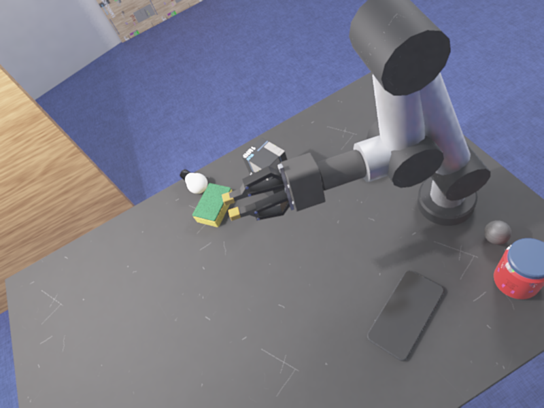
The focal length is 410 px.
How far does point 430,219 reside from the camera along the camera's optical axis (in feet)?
2.696

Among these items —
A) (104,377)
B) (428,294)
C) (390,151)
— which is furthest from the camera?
(104,377)

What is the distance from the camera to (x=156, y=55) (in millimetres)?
2642

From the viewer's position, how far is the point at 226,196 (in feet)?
2.036

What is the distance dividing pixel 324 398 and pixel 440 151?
45.3cm

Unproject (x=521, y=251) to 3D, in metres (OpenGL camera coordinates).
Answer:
(0.403, -0.077, -0.657)

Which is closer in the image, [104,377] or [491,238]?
[491,238]

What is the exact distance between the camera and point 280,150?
0.861 meters

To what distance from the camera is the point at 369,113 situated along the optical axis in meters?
1.021

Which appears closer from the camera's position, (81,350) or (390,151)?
(390,151)

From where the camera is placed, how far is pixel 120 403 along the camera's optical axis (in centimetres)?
77.6

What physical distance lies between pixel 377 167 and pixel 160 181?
5.224 feet

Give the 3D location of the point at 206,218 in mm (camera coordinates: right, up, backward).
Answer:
(-149, -33, -923)

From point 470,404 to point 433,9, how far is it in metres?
1.993

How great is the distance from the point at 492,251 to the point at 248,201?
519mm

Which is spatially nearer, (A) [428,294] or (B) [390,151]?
(B) [390,151]

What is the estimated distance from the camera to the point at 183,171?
1.012m

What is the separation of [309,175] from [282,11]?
2.301 meters

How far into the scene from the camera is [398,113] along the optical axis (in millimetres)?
536

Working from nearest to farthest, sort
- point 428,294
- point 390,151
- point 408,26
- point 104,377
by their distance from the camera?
point 408,26 < point 390,151 < point 428,294 < point 104,377

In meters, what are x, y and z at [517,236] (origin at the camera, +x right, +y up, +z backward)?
(0.467, -0.061, -0.773)

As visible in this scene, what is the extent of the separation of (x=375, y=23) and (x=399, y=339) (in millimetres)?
522

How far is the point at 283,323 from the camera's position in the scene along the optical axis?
0.787 m
